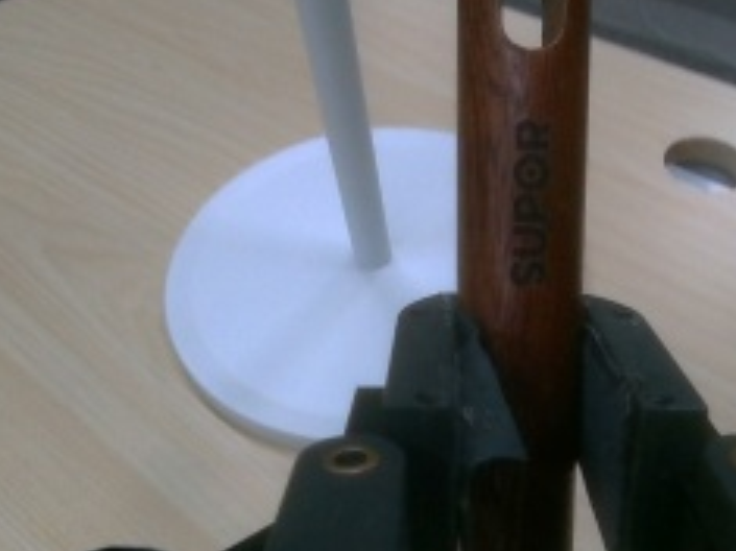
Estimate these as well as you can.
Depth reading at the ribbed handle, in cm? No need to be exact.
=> I don't see a ribbed handle.
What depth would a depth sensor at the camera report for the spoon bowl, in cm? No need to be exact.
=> This photo doesn't show any spoon bowl.
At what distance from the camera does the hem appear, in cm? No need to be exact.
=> I can't see the hem here.
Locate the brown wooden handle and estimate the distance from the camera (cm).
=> (524,176), 9 cm
